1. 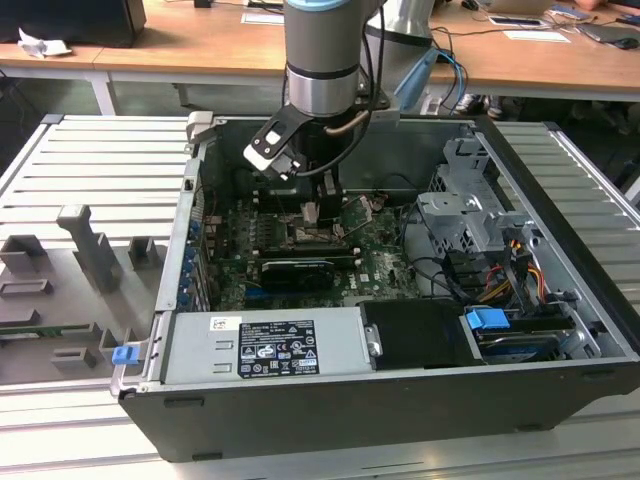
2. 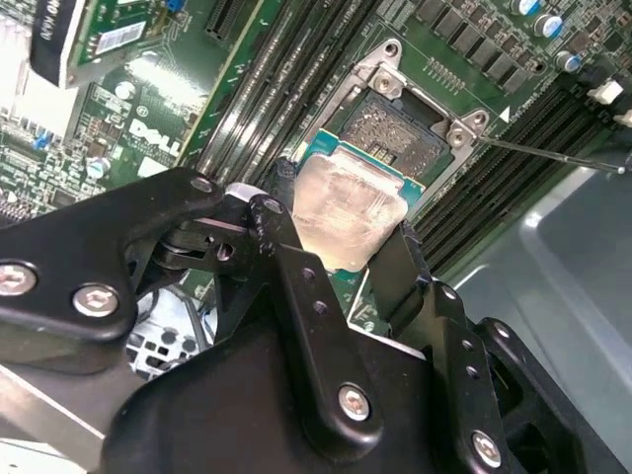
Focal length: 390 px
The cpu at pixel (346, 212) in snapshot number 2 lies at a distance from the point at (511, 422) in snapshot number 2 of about eight centimetres.
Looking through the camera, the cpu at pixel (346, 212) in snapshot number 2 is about fourteen centimetres away.
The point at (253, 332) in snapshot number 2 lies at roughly seven centimetres from the camera.
